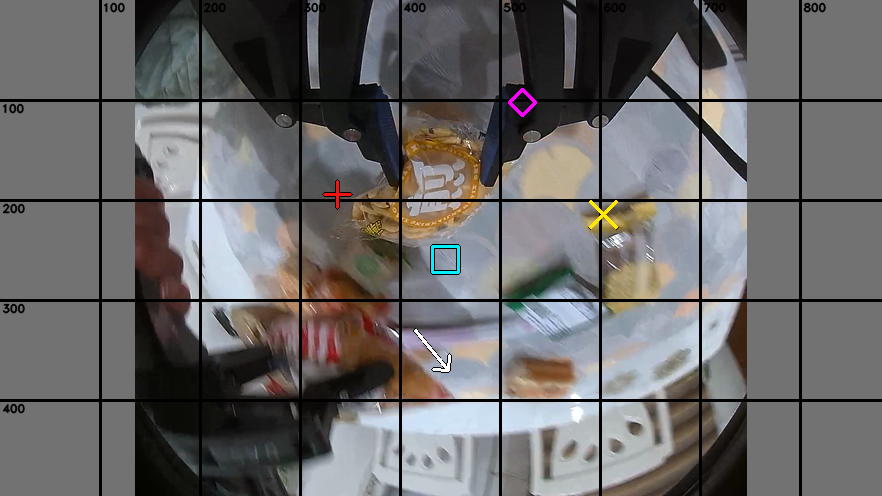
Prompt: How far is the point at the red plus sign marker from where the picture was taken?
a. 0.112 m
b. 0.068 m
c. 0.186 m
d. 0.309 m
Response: c. 0.186 m

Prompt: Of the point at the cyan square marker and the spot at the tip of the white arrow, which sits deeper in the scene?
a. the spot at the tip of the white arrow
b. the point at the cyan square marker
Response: a. the spot at the tip of the white arrow

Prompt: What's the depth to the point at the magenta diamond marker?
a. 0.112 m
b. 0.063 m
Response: b. 0.063 m

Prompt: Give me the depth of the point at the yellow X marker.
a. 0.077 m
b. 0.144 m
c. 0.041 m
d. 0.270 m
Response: b. 0.144 m

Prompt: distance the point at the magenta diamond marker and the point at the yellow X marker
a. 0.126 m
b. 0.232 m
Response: a. 0.126 m

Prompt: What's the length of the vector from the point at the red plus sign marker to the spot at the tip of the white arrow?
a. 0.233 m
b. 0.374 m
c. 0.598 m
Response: a. 0.233 m

